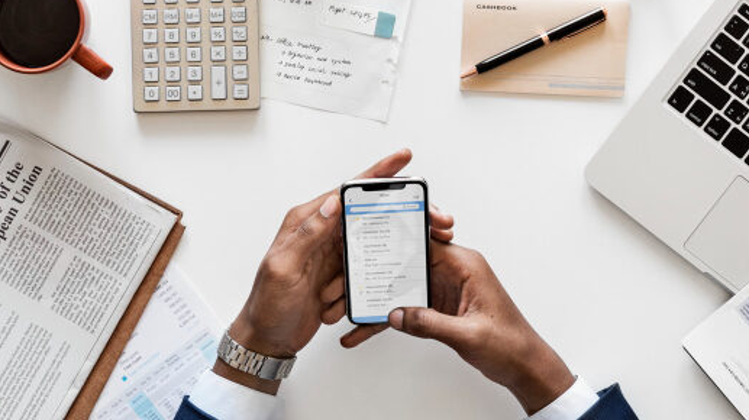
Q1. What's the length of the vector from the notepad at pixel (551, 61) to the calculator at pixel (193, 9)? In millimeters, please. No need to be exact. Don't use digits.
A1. Three hundred nine millimetres.

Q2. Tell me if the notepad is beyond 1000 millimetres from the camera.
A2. Nope.

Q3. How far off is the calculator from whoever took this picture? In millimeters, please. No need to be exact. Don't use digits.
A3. Eight hundred twelve millimetres.

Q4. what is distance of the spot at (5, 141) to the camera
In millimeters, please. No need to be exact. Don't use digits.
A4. Eight hundred twenty-one millimetres.

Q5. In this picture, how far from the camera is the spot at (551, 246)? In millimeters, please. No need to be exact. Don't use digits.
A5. Eight hundred twenty-four millimetres.

